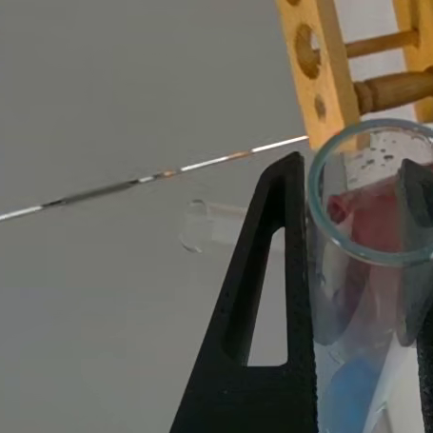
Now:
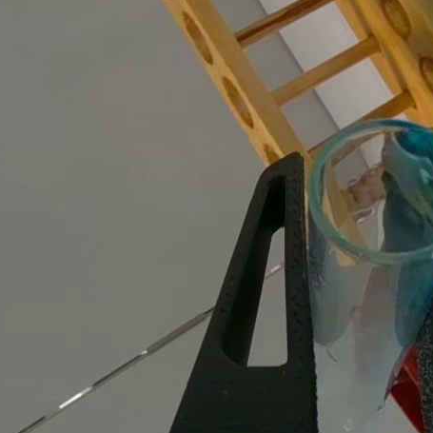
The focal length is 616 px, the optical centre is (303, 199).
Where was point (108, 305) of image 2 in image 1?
[35, 145]
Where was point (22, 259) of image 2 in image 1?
out of view
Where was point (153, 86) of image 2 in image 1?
out of view
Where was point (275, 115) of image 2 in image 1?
[327, 0]
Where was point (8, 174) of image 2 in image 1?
out of view
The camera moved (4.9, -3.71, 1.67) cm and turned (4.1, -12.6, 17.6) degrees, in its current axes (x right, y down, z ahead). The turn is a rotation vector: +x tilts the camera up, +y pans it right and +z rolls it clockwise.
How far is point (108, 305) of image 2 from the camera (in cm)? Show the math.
Same point in image 1: (35, 145)
Lens distortion: small
Without the rotation = (35, 145) rotated by (-4.1, 12.6, -17.6) degrees = (185, 249)
Disparity in x = 185 − 108 = 77 px
Pixels from centre = 185 − 303 = -118 px
Depth = (focal length × move right − pixels from centre × move ahead) / disparity = (616 × 4.9 − (-118) × 1.67) / 77 = (3018.4 − (-197.06)) / 77 = 3215.46 / 77 = 41.8 cm
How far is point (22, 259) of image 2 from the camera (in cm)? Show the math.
Same point in image 1: out of view, so can't triangulate
Depth by eye ≈ 41.5 cm
